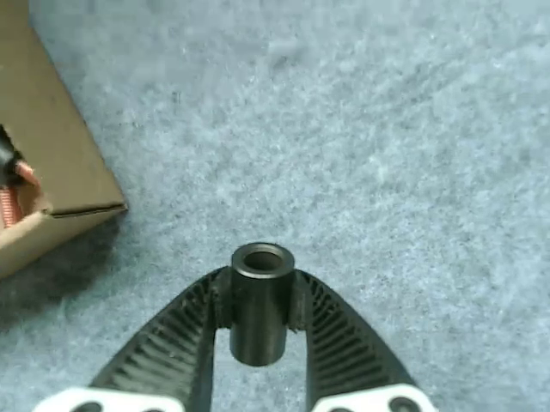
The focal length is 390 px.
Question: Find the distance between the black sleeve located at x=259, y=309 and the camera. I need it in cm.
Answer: 11.2

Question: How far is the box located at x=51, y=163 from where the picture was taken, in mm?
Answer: 151

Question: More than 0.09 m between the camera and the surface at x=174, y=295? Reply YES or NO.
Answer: YES

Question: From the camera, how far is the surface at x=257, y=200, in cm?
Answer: 17.4

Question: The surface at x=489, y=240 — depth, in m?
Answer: 0.158

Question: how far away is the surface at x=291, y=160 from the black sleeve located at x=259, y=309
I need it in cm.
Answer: 7.7

